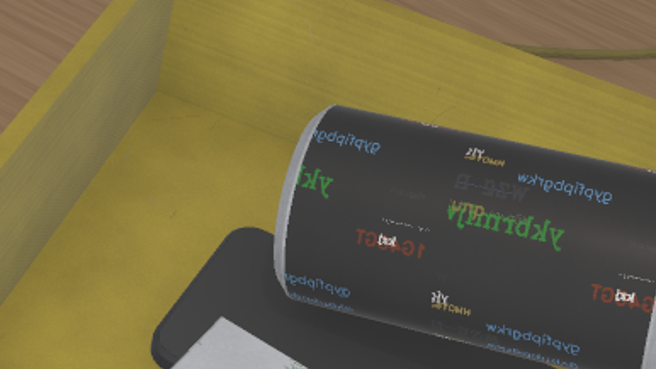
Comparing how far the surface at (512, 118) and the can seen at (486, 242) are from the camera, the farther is the surface at (512, 118).
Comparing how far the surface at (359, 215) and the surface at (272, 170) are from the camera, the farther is the surface at (272, 170).
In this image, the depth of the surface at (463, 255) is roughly 47.8 centimetres.
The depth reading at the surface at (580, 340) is 47.7 centimetres.
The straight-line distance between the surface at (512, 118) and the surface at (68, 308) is 17.3 centimetres.
